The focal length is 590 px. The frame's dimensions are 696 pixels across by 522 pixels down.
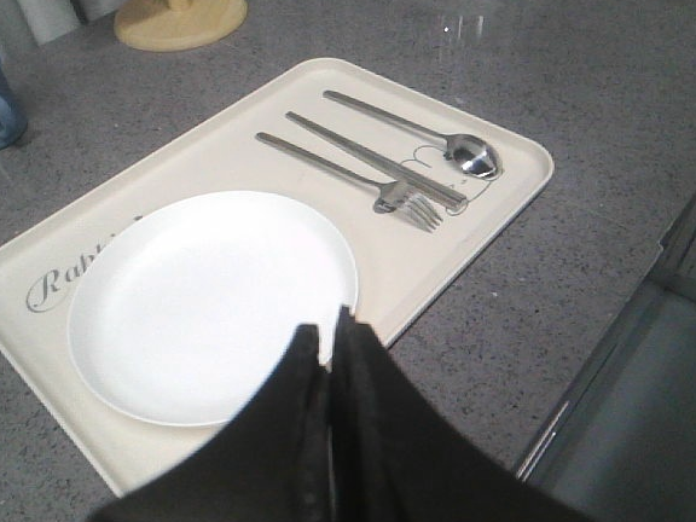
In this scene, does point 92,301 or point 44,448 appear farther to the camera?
point 92,301

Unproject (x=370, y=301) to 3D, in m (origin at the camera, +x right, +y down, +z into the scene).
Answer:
(0.015, 0.026, 0.390)

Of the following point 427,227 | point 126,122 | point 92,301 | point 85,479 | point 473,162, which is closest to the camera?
point 85,479

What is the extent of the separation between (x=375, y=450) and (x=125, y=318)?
354 millimetres

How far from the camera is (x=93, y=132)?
0.547m

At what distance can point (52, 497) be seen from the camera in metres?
0.323

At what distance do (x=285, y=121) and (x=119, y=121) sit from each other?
16.3 cm

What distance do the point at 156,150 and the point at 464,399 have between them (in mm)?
345

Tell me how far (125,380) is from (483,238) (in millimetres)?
252

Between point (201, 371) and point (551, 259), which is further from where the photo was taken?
point (551, 259)

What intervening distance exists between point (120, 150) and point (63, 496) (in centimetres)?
30.6

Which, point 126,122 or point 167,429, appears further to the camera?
point 126,122

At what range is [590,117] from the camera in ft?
1.623

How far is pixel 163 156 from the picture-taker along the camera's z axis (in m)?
0.500

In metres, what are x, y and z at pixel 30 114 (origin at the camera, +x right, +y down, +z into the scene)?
(-0.312, -0.144, 0.576)

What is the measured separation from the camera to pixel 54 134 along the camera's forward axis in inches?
21.58

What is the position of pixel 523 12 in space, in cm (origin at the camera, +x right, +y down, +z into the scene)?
(18.6, -26.2, 62.2)

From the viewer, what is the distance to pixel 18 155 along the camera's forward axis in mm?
531

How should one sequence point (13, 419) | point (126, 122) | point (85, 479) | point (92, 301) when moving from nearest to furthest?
point (85, 479) < point (13, 419) < point (92, 301) < point (126, 122)

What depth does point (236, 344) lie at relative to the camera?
0.374 m

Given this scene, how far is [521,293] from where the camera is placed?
1.260 feet

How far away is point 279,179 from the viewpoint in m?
0.479

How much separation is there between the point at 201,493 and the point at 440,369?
0.990ft
